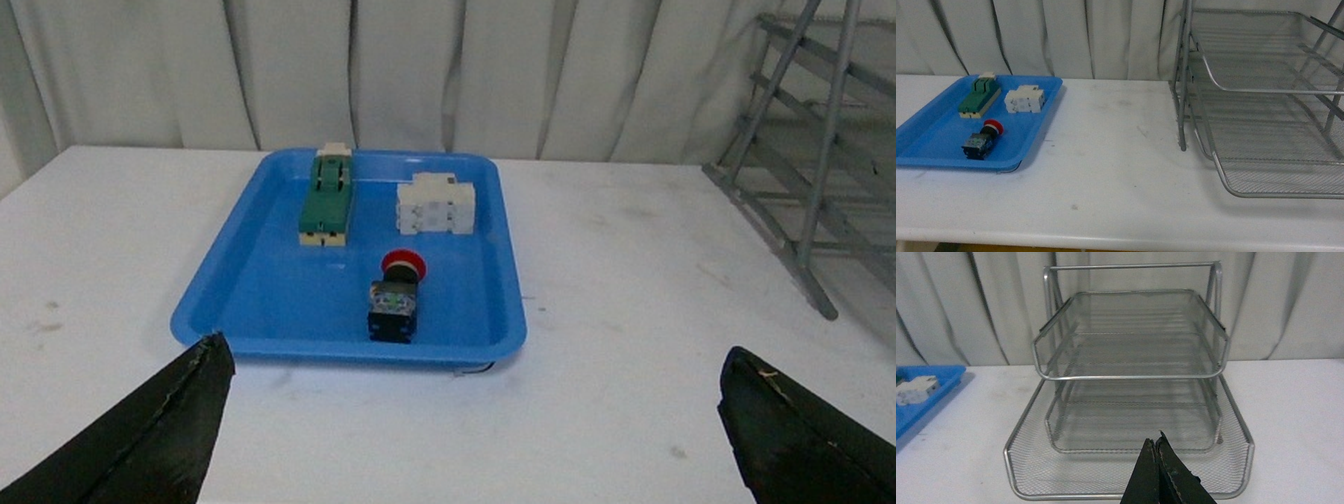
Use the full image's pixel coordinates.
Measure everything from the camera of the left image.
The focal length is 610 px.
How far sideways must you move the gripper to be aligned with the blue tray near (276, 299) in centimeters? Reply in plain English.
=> Looks like 12.2 centimetres to the left.
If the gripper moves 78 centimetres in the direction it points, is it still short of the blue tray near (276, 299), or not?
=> no
